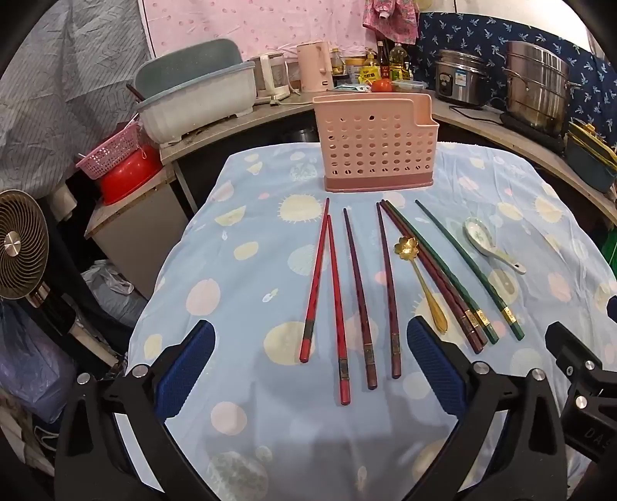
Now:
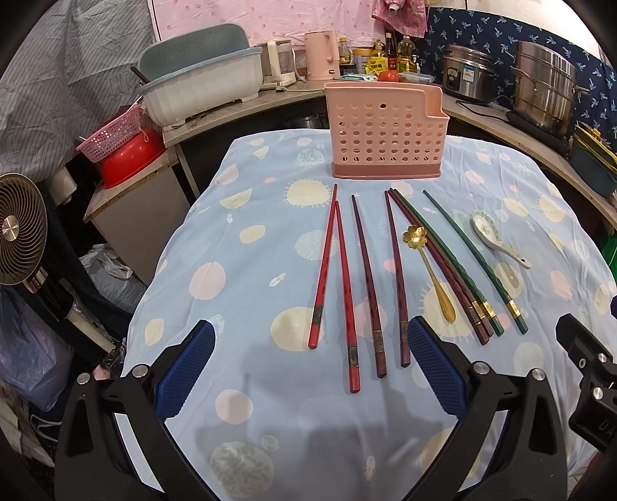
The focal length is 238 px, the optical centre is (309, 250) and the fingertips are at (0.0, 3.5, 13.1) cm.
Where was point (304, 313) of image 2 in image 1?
[296, 327]
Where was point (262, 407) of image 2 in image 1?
[256, 418]
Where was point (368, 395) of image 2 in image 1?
[358, 408]
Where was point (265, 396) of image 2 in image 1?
[259, 408]
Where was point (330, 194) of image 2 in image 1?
[322, 208]
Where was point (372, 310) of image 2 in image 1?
[363, 323]
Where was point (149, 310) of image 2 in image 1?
[148, 326]
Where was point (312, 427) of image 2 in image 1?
[306, 439]
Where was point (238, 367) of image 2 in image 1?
[233, 379]
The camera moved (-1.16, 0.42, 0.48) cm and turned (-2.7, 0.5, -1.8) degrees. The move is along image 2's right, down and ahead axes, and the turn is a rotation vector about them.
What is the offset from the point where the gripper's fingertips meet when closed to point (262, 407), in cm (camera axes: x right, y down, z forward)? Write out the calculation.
Match in image 1: (256, 418)
Lens distortion: too large to triangulate
Depth ≈ 15.3 cm
Right of the camera ≈ -3.7 cm
Down from the camera ≈ 12.2 cm
Offset = (right, down, depth) − fingertips = (-3.7, 12.2, 15.3) − (0.0, 3.5, 13.1) = (-3.7, 8.7, 2.2) cm
Would the fingertips close on that exact spot? no
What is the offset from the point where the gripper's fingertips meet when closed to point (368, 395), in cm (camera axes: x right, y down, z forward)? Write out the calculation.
Match in image 1: (358, 408)
Lens distortion: too large to triangulate
Depth ≈ 15.4 cm
Right of the camera ≈ 4.5 cm
Down from the camera ≈ 11.2 cm
Offset = (right, down, depth) − fingertips = (4.5, 11.2, 15.4) − (0.0, 3.5, 13.1) = (4.5, 7.7, 2.3) cm
Would the fingertips close on that exact spot? no
